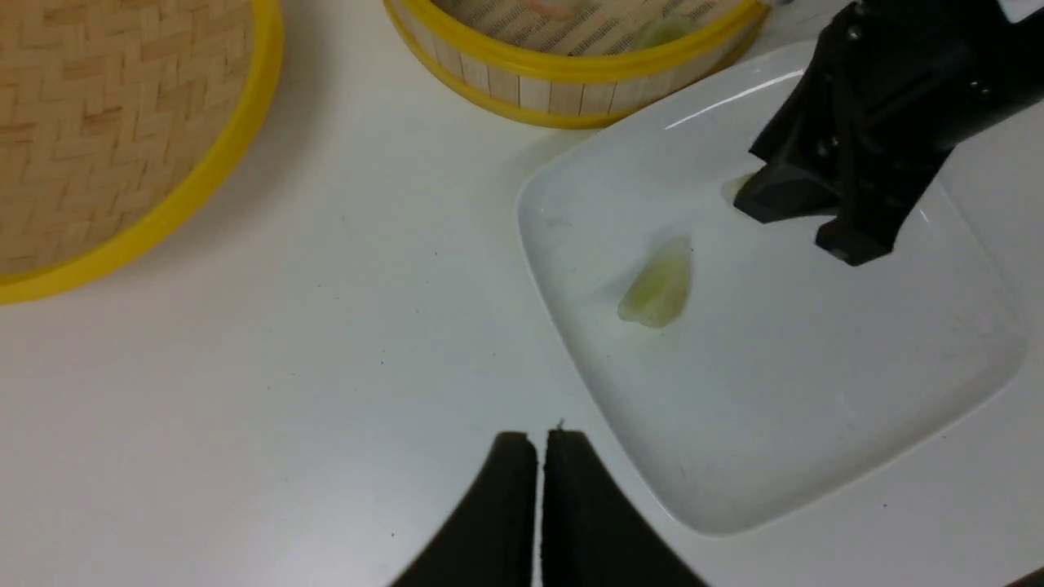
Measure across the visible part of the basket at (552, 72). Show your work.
Physical span ≈ 18.2 cm
Edges: (423, 64), (730, 64)
Span in pixels = 730 − 423 = 307 px
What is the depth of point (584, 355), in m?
0.419
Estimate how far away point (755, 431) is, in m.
0.413
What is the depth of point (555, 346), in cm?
42.3
